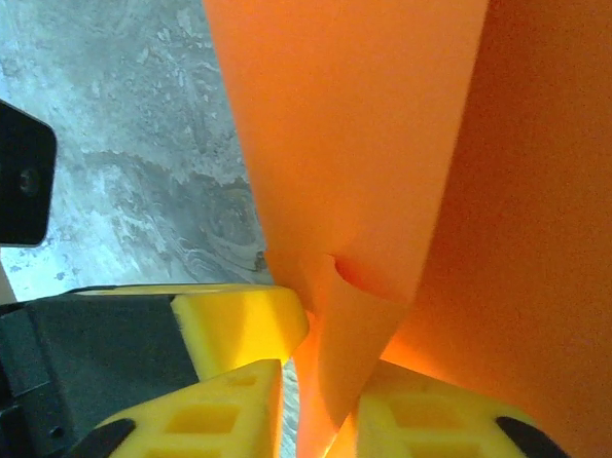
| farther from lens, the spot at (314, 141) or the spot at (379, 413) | the spot at (314, 141) |
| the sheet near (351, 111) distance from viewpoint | 9.2cm |
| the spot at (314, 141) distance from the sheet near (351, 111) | 1.5cm |
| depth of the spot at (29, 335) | 10.1cm |
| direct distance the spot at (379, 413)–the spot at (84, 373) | 7.1cm |
